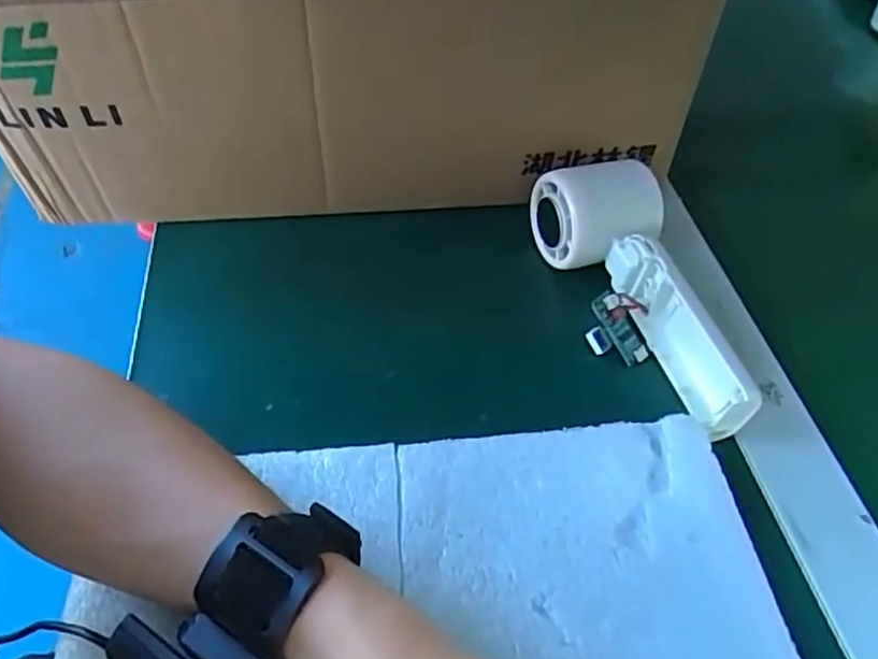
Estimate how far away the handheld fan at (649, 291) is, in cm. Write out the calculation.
Edge pixels: (580, 165), (715, 440)
Physical size ≈ 16.4 cm
Size in pixels = √((715 − 580)² + (440 − 165)²) = 306 px
Focal length ≈ 670 px
Distance = focal length × physical size ÷ size in pixels = 670 × 16.4 ÷ 306 = 35.9 cm
